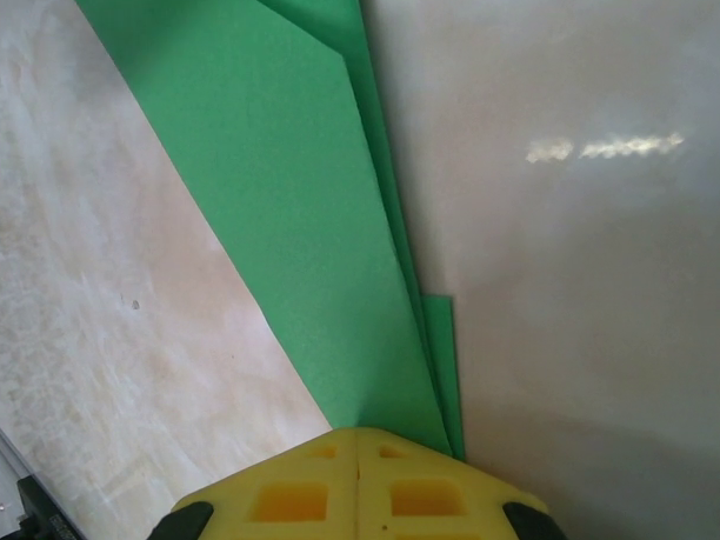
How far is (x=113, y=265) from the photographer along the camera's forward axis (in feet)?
0.52

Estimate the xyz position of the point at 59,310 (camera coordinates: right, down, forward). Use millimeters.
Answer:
(-138, 18, 209)

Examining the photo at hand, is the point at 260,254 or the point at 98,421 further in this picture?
the point at 98,421

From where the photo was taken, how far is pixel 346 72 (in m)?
0.07

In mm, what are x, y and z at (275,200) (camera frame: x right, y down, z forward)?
(-17, -14, 93)

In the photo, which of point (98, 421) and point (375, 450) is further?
point (98, 421)

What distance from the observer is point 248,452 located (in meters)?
0.12

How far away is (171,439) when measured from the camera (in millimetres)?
158

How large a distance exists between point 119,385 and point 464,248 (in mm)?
162

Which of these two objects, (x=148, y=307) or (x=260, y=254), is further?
(x=148, y=307)

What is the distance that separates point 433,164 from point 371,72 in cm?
1.7

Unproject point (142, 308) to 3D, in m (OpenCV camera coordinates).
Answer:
(-0.071, 0.013, 0.149)

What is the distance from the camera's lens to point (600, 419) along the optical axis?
0.06 meters

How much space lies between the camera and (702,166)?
0.05m

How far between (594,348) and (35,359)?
11.74 inches

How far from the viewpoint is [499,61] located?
0.06 m

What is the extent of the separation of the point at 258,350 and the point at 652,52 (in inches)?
3.67

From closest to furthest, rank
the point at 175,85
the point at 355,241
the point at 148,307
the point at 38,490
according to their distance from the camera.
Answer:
the point at 355,241, the point at 175,85, the point at 148,307, the point at 38,490

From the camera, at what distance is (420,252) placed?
75 mm

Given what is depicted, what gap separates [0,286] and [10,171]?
0.345 ft

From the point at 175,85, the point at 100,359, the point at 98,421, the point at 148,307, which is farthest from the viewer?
the point at 98,421

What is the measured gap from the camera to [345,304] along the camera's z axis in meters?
0.09
